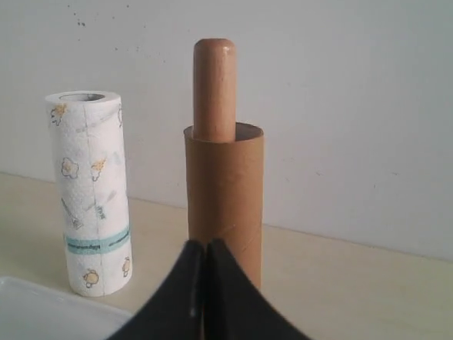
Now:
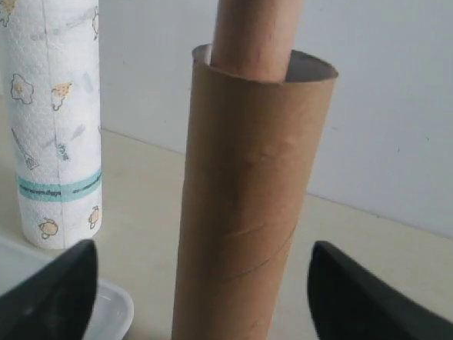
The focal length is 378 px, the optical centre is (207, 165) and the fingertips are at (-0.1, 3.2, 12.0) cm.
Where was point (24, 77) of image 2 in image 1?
[71, 159]
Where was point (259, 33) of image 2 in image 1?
[214, 117]
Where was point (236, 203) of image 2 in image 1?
[217, 212]
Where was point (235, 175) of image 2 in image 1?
[214, 195]
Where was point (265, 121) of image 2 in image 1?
[225, 163]
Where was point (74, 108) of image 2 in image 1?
[107, 177]
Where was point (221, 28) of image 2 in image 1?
[196, 118]
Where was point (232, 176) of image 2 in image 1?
[213, 196]
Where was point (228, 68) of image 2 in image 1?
[202, 138]
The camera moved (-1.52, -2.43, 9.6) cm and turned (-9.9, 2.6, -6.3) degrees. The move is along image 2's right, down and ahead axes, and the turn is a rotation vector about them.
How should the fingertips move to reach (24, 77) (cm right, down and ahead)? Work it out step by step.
Same point in image 1: (71, 159)
Lens distortion: small
Without the rotation = (71, 159) rotated by (9.9, -2.6, 6.3) degrees = (53, 76)
Disparity in x = 53 - 24 = 29 px
Pixels from centre = 53 - 207 = -154 px
Depth = (focal length · move right - pixels from centre · move ahead) / disparity = (378 · (-1.52) - (-154) · 9.6) / 29 = (-574.56 - (-1478.4)) / 29 = 903.84 / 29 = 31.2 cm
Right of the camera = (x - centre x) · depth / focal length = (24 - 207) · 31.2 / 378 = -15.1 cm
Down from the camera = (y - centre y) · depth / focal length = (77 - 165) · 31.2 / 378 = -7.3 cm
Offset = (right, down, depth) - fingertips = (-15.1, -7.3, 31.2) - (-0.1, 3.2, 12.0) = (-15.0, -10.5, 19.2) cm
Would the fingertips close on that exact spot? no
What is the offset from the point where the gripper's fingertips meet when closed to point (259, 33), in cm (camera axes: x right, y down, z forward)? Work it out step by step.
Same point in image 1: (214, 117)
Lens distortion: small
Without the rotation = (214, 117) rotated by (9.9, -2.6, 6.3) degrees = (206, 49)
Disparity in x = 206 - 259 = -53 px
Pixels from centre = 206 - 207 = -1 px
Depth = (focal length · move right - pixels from centre · move ahead) / disparity = (378 · (-1.52) - (-1) · 9.6) / (-53) = (-574.56 - (-9.6)) / (-53) = -564.96 / (-53) = 10.7 cm
Right of the camera = (x - centre x) · depth / focal length = (259 - 207) · 10.7 / 378 = 1.5 cm
Down from the camera = (y - centre y) · depth / focal length = (33 - 165) · 10.7 / 378 = -3.7 cm
Offset = (right, down, depth) - fingertips = (1.5, -3.7, 10.7) - (-0.1, 3.2, 12.0) = (1.6, -6.9, -1.3) cm
Would the fingertips close on that exact spot? no
